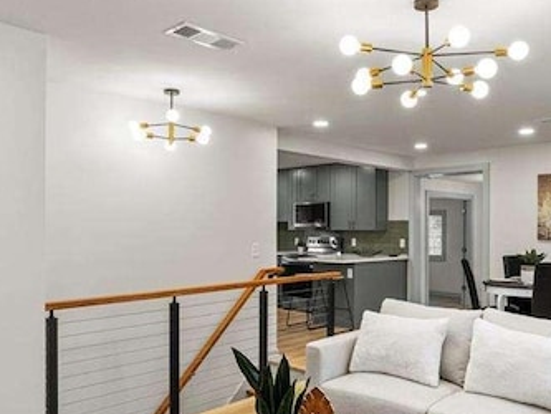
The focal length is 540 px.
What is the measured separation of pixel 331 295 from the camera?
532 cm

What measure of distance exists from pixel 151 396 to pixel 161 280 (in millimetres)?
1014

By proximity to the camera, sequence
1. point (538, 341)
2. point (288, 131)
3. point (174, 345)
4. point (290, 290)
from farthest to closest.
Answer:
point (290, 290) > point (288, 131) > point (174, 345) > point (538, 341)

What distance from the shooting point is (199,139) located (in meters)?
4.54

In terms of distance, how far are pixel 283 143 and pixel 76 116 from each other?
237cm

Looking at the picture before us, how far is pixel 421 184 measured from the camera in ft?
26.5

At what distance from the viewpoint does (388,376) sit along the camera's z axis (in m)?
3.11

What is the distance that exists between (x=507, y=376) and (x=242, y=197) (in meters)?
3.45

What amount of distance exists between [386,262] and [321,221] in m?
1.41

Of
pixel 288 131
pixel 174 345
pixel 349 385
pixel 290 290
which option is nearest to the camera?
pixel 349 385

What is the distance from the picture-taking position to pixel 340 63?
3.65 meters

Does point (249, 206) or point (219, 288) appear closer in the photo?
point (219, 288)

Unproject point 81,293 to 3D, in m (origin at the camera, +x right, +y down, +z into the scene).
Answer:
(-1.50, 0.70, 4.48)

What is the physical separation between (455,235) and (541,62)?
268 inches

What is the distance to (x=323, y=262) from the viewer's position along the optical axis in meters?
7.36

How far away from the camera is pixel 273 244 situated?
5.80m

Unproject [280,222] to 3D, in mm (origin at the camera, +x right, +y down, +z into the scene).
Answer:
(116, 289, 9598)

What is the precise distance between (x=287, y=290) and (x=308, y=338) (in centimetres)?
149

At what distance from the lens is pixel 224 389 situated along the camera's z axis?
17.6ft

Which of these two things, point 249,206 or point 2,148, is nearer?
point 2,148

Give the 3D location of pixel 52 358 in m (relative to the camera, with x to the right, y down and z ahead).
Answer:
(-1.32, 0.91, 3.40)

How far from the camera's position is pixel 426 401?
2.69 m
